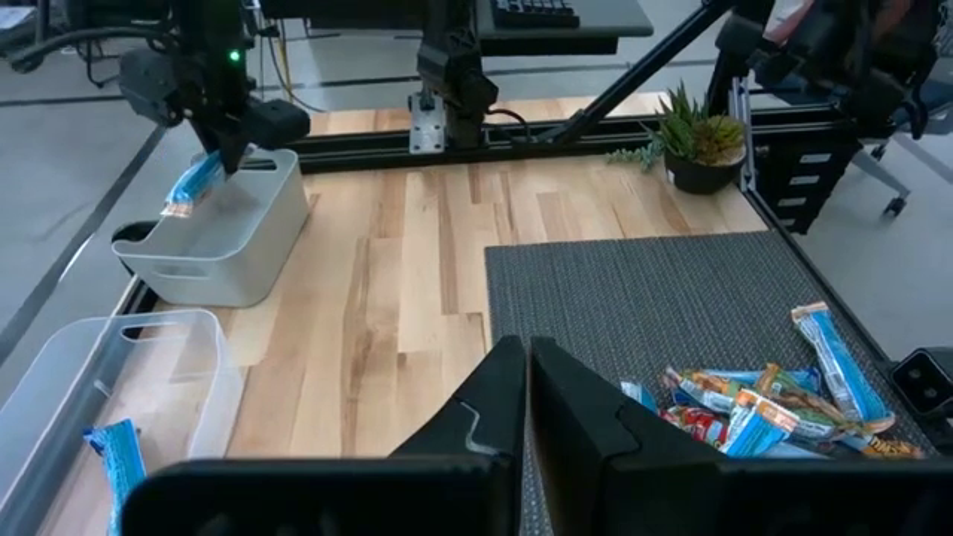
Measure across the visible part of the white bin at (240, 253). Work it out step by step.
Real size ≈ 19.3 cm
Edge pixels: (156, 291), (305, 195)
Size in the image = √((305 − 156)² + (291 − 195)²) = 177 px
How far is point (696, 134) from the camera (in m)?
0.604
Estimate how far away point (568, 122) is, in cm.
69.0
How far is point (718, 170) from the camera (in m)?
0.600
